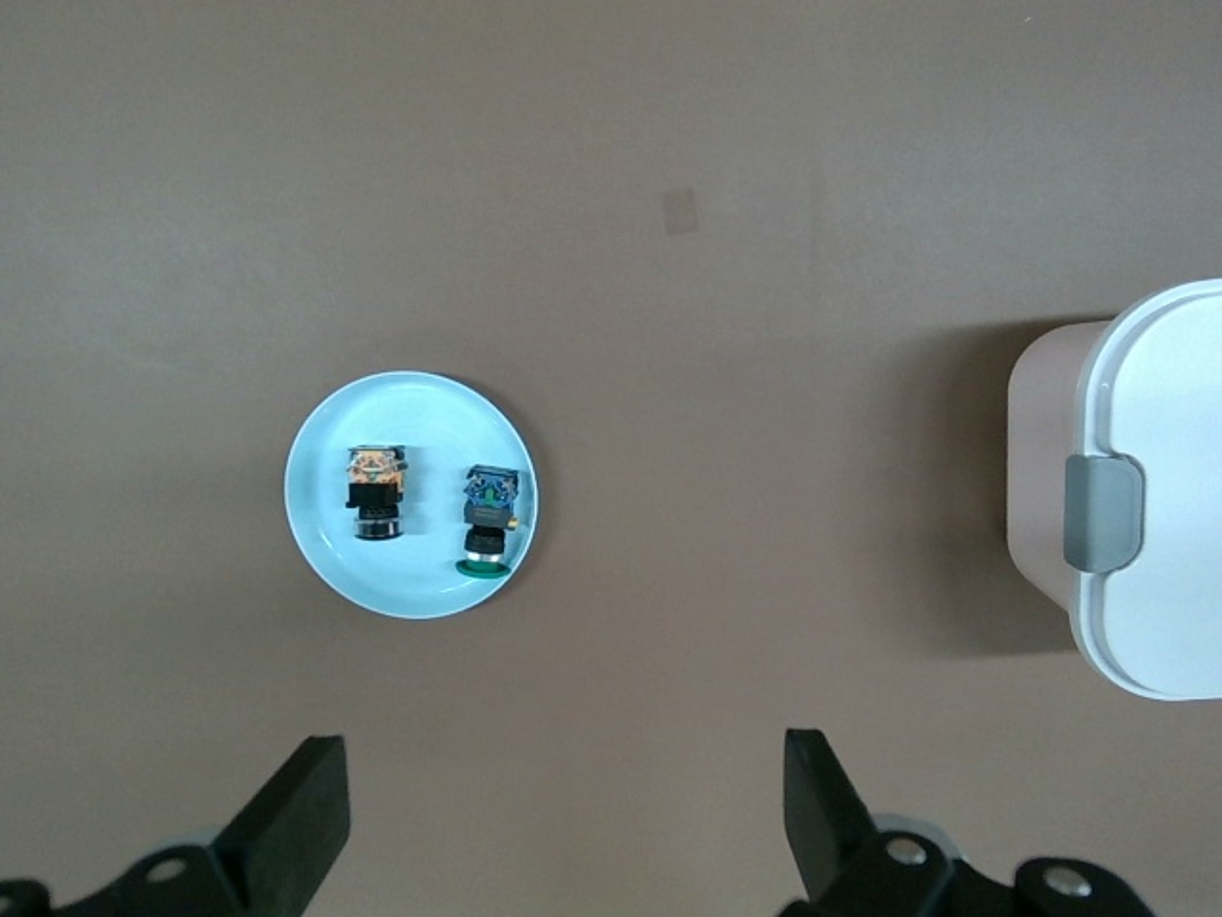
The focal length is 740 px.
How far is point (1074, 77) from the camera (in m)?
0.50
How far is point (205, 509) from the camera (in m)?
0.56
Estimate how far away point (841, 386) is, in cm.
54.1
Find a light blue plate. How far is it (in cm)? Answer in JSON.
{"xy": [451, 430], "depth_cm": 54.7}
